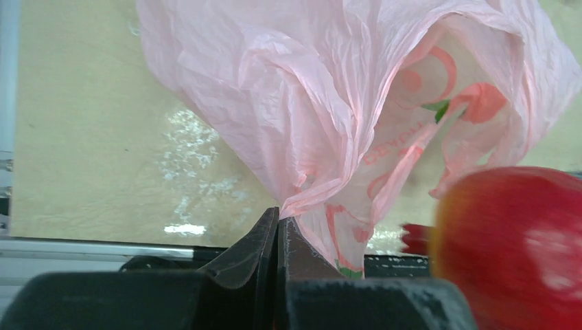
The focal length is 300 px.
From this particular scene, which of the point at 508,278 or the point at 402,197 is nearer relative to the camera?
the point at 508,278

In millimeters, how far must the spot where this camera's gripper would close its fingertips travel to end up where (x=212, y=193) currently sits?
205

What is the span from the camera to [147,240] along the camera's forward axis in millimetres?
327

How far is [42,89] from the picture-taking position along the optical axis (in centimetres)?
30.1

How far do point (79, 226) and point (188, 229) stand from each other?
0.114 metres

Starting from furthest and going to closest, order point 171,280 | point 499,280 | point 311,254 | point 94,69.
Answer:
point 94,69, point 499,280, point 311,254, point 171,280

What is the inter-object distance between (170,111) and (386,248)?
30.3cm

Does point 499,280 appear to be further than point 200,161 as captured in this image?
No

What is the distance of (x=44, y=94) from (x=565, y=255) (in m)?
0.419

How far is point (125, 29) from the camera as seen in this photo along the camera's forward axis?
0.308 metres

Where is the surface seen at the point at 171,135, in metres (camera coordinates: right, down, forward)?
(-0.137, -0.035, 0.323)

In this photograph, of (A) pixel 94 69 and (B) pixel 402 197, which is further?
(B) pixel 402 197

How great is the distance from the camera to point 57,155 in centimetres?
30.8

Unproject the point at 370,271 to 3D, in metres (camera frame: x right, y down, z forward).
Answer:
(0.094, 0.129, 0.368)

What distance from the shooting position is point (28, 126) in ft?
0.991

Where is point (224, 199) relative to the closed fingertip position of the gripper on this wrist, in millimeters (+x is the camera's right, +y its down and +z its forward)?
(-73, 12, 188)

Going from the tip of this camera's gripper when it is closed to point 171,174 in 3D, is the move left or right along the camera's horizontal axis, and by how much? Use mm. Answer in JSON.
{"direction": "left", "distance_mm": 129}

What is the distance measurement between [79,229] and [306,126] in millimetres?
306

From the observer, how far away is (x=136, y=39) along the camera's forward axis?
0.311 meters

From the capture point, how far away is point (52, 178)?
309 mm

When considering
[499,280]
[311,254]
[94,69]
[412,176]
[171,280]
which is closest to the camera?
[171,280]

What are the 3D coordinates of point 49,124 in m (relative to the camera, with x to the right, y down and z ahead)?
(-0.257, -0.045, 0.304)

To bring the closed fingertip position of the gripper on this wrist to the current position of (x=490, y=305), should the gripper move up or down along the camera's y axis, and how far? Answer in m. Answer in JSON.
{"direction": "down", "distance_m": 0.029}

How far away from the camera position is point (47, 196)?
1.014ft

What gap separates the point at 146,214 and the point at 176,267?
6.8 cm

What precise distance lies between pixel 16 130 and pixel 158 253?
0.629 ft

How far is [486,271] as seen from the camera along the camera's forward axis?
114 millimetres
